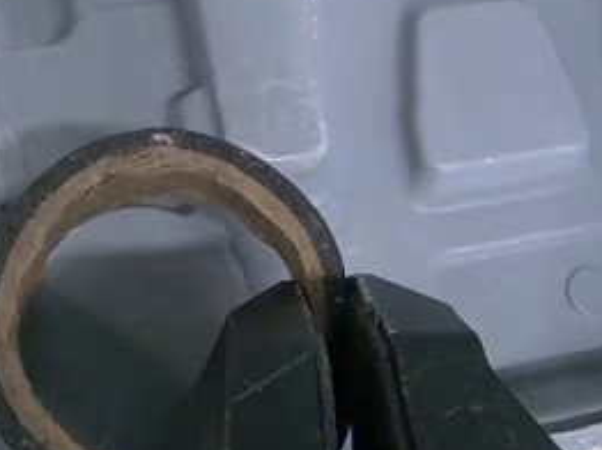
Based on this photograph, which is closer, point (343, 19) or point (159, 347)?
point (159, 347)

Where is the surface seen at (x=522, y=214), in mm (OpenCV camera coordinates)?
(31, -2, 130)

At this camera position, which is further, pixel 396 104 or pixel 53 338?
pixel 396 104

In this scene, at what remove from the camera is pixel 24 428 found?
9.3 cm

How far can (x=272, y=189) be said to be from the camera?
4.24 inches

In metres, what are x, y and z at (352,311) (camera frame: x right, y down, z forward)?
(0.005, 0.009, 0.093)

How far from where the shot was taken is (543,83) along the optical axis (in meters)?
0.134

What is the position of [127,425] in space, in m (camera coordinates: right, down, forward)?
(-0.021, 0.024, 0.108)

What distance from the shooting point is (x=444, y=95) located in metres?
0.131

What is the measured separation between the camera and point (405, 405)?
72mm

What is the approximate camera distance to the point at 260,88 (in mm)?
123

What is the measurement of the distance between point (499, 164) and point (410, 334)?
0.055m

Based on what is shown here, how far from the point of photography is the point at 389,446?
72mm

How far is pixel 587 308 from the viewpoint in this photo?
0.128m

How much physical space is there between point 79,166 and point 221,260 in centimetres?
2.4

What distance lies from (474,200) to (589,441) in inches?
1.46

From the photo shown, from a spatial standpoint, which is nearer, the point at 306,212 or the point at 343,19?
the point at 306,212

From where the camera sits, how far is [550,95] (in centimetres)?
13.3

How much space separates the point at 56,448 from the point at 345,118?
0.203 feet

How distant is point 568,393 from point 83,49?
0.262 ft
